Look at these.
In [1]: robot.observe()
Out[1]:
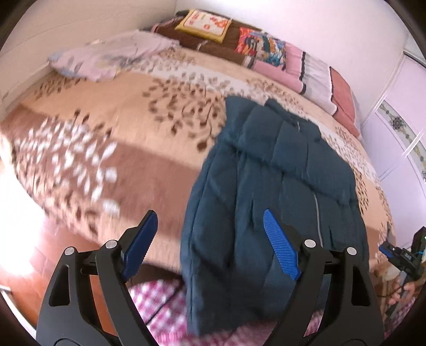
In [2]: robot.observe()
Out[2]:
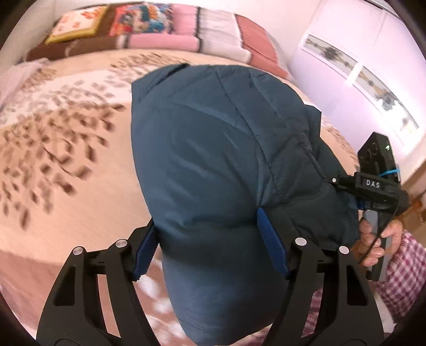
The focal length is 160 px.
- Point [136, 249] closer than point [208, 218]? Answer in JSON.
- {"answer": true}
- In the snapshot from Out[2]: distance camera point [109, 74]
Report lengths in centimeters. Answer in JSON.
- {"answer_cm": 38.4}
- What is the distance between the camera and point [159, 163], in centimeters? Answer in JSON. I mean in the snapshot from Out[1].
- {"answer_cm": 27.6}
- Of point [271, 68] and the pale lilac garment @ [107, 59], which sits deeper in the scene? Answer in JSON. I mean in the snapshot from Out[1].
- {"answer": "point [271, 68]"}
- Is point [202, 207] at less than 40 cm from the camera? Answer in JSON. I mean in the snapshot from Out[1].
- {"answer": true}
